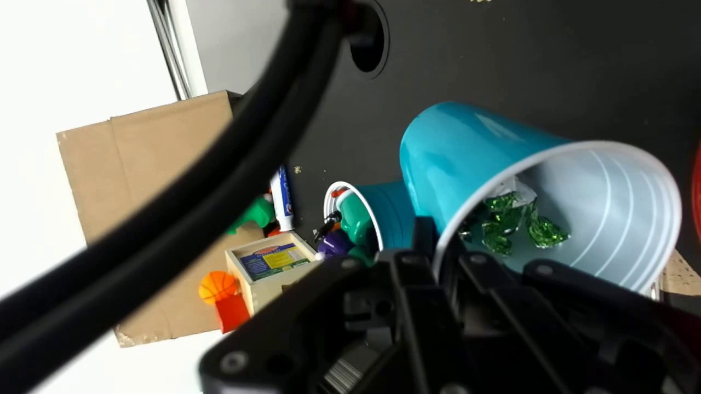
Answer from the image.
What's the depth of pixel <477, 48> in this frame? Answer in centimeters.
34.0 cm.
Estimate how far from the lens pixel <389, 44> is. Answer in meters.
Approximately 0.432 m.
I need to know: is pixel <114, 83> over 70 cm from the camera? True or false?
true
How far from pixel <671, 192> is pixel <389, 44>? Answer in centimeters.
About 33.7 cm.
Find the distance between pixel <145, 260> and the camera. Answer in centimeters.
Looks like 8.8 cm.
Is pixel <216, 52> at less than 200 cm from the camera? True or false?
true
